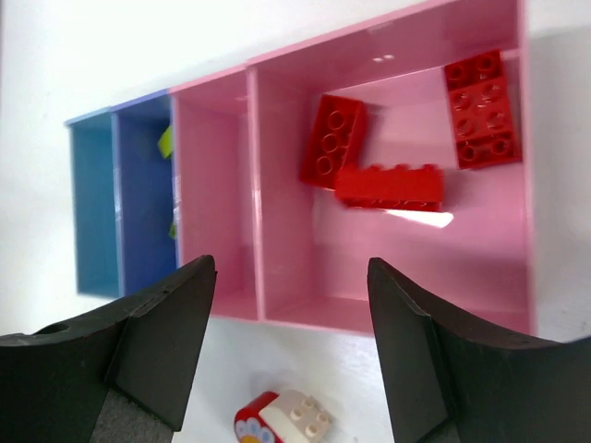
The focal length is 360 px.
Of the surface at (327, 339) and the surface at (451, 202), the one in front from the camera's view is the surface at (451, 202).
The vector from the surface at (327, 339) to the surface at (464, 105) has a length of 19.4 cm.
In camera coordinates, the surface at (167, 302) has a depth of 9.9 cm.
